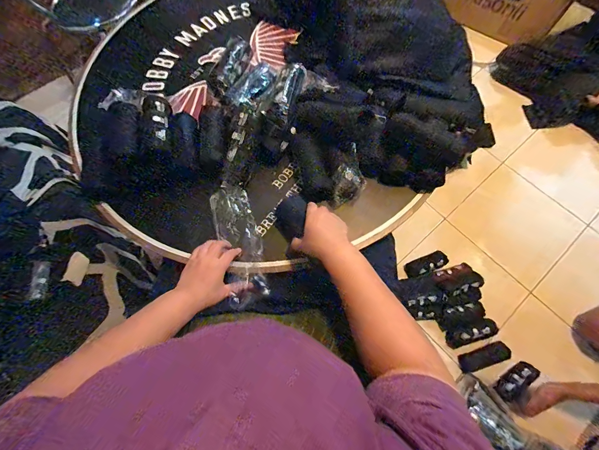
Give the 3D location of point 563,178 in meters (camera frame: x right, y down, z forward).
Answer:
(1.203, -0.213, 1.316)

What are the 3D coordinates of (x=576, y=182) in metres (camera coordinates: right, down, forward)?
(1.231, -0.190, 1.284)

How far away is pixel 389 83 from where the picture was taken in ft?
2.21

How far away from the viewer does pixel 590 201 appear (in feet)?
4.00

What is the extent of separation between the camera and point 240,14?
862mm

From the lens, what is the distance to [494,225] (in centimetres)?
128.9

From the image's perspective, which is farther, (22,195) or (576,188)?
(576,188)

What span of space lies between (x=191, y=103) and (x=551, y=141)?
1.57 meters

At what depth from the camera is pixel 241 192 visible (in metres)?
0.62

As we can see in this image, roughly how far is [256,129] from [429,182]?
38.3cm

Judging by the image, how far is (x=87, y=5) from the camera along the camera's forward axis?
51.41 inches

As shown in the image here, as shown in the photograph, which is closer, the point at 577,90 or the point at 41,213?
the point at 41,213

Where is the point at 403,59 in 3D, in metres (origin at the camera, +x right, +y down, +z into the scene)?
(0.238, -0.377, 0.660)

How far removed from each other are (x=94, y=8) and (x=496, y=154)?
1973mm

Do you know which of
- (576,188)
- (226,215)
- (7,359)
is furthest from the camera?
(576,188)

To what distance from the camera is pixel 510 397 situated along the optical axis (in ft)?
2.92

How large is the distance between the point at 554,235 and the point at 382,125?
100.9 centimetres

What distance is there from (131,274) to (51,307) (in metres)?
0.23

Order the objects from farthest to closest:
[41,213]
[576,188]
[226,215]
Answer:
[576,188], [41,213], [226,215]

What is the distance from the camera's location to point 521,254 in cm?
119.5

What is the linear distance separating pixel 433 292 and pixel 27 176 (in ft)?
5.01

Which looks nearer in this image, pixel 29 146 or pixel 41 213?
pixel 41 213

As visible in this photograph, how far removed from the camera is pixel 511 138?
1.28m
